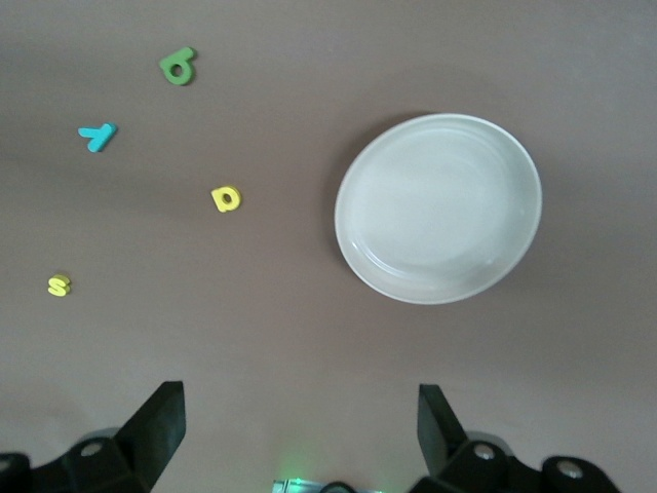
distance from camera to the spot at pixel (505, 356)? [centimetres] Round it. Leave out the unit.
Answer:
49
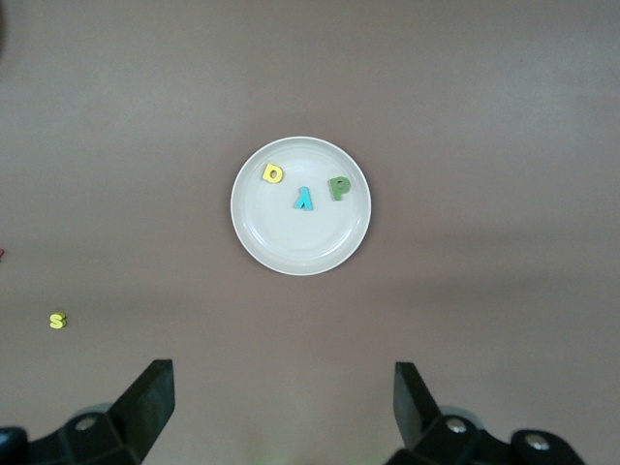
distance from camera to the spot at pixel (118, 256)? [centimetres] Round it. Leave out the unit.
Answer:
58
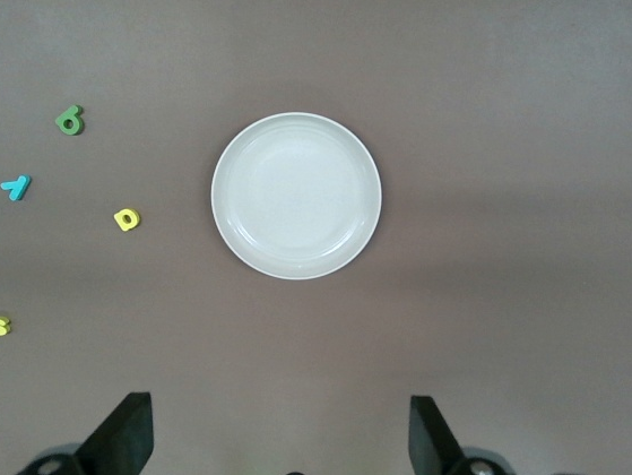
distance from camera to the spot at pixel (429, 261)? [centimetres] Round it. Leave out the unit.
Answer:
56
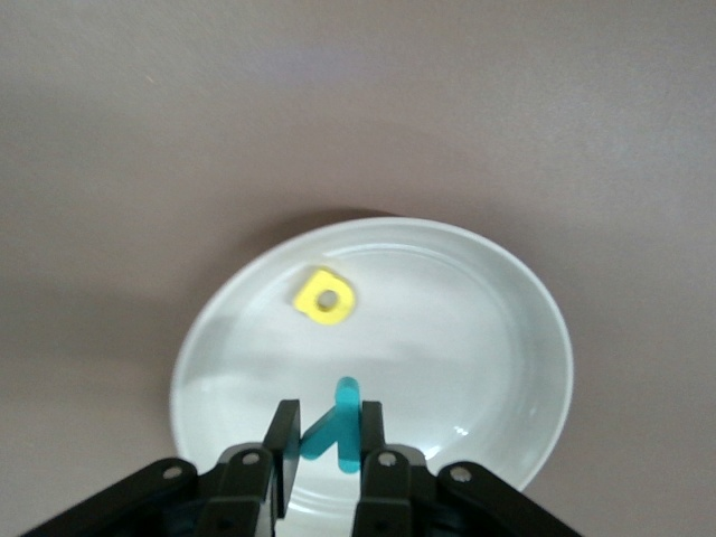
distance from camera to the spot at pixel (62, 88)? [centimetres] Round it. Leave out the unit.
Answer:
17
